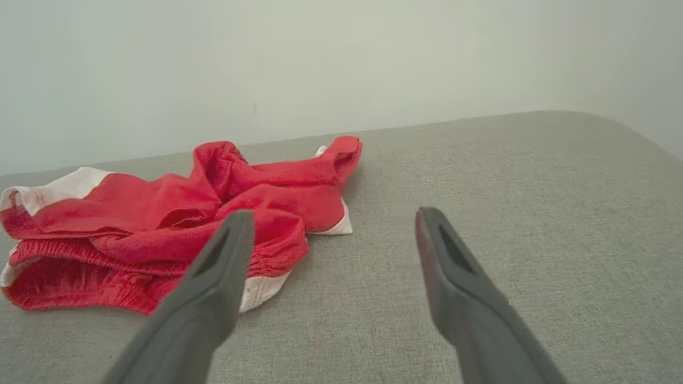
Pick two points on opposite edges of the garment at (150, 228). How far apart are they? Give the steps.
True size ≈ 22.9 cm
Edges: (7, 233), (337, 222)
Apparent size = √((337 − 7)² + (233 − 222)²) = 330 px
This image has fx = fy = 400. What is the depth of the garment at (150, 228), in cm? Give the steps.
Distance = focal length × true size ÷ apparent size = 400 × 22.9 ÷ 330 = 27.8 cm
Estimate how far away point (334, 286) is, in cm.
27.2
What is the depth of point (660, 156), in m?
0.40
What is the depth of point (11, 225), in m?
0.27
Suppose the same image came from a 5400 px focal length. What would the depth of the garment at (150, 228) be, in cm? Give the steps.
Distance = focal length × true size ÷ apparent size = 5400 × 22.9 ÷ 330 = 374.7 cm
